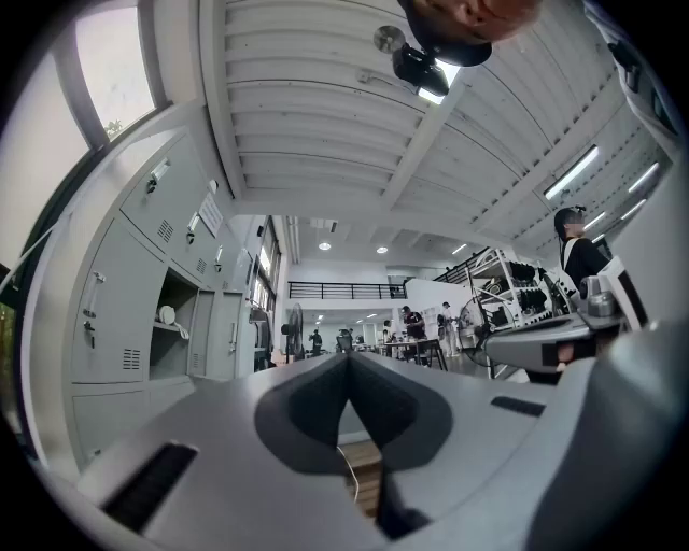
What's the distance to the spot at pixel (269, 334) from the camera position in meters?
~2.39 meters

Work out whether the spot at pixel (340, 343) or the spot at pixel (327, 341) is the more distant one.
The spot at pixel (327, 341)

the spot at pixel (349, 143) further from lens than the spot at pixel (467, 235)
Nope

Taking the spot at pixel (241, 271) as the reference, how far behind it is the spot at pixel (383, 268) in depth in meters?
~4.33 meters

